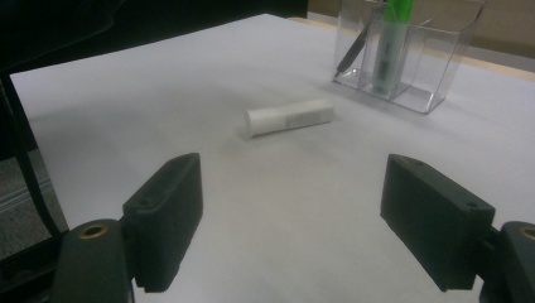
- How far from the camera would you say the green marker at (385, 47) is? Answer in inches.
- ~11.4 inches
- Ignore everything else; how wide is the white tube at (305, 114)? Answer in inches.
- ~0.9 inches
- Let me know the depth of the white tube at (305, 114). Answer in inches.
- ~10.7 inches
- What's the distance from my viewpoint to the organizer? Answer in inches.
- ~11.3 inches
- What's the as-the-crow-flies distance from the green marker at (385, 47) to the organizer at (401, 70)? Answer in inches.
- ~1.2 inches
